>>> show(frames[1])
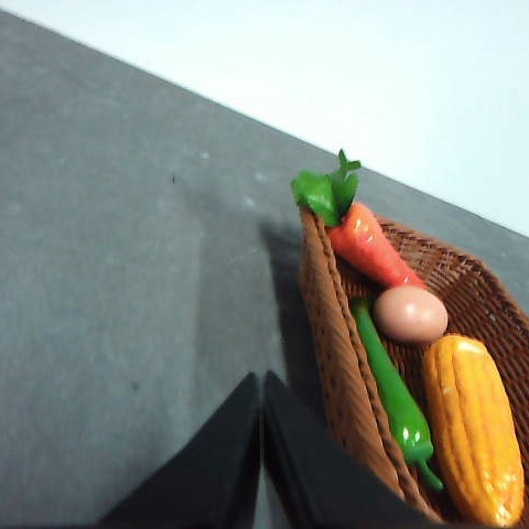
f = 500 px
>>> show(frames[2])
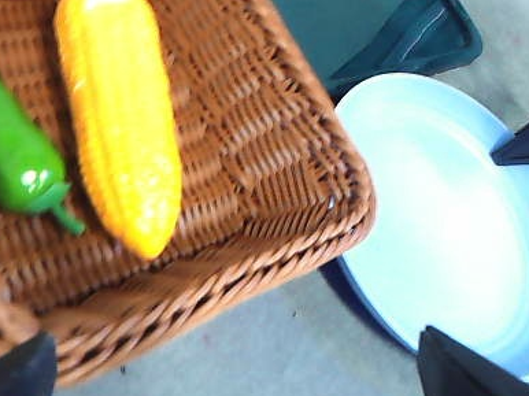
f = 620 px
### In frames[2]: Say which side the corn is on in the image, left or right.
left

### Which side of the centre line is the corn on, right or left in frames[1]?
right

